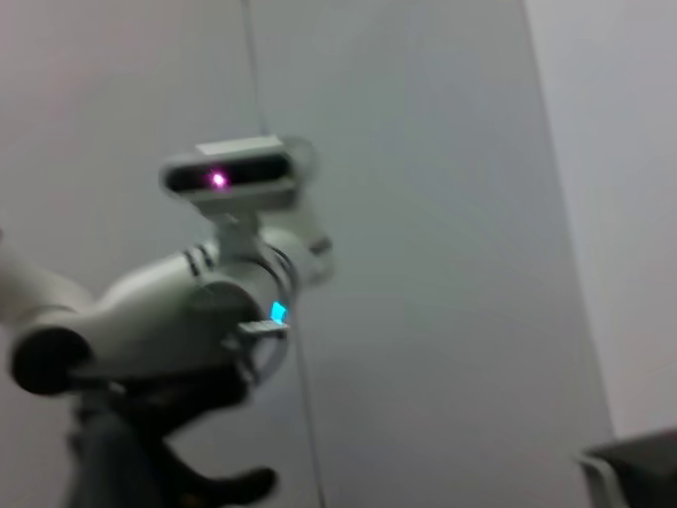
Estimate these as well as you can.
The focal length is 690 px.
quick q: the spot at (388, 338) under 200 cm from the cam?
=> Yep
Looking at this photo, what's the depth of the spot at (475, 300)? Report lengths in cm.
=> 86.5 cm.
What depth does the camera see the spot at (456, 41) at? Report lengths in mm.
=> Around 931 mm.
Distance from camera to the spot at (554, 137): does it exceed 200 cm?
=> Nope
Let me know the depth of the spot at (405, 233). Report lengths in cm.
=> Somewhere near 86.5 cm.
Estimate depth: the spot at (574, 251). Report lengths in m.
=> That's 0.907 m.
